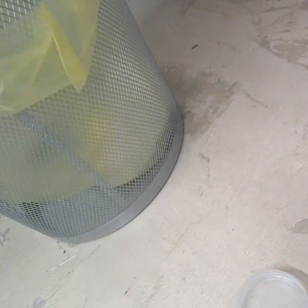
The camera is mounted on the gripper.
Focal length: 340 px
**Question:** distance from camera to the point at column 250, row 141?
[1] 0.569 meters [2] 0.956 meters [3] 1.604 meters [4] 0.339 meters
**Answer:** [4] 0.339 meters

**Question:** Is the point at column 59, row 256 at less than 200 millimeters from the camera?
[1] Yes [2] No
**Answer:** [2] No

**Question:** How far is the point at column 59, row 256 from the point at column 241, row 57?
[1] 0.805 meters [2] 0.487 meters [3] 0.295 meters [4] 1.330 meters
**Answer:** [3] 0.295 meters

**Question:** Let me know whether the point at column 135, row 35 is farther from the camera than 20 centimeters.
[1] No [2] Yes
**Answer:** [2] Yes

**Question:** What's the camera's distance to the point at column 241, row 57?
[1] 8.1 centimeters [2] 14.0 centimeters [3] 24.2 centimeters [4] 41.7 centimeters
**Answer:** [4] 41.7 centimeters

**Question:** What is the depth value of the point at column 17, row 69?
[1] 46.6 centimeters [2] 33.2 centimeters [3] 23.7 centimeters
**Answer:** [3] 23.7 centimeters

